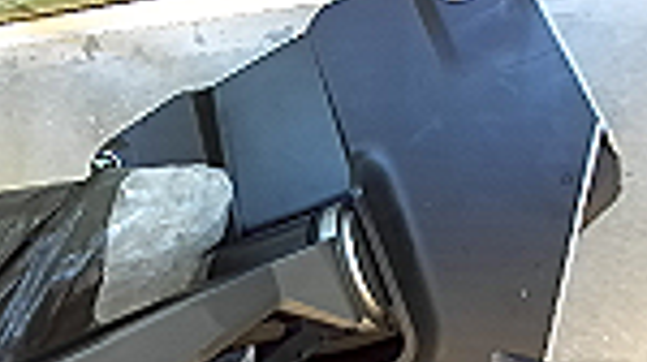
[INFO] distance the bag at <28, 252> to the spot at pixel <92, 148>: 87.2cm
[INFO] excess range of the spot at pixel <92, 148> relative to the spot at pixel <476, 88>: 66.1cm
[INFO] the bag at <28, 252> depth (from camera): 27.9cm
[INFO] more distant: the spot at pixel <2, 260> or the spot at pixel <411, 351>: the spot at pixel <411, 351>
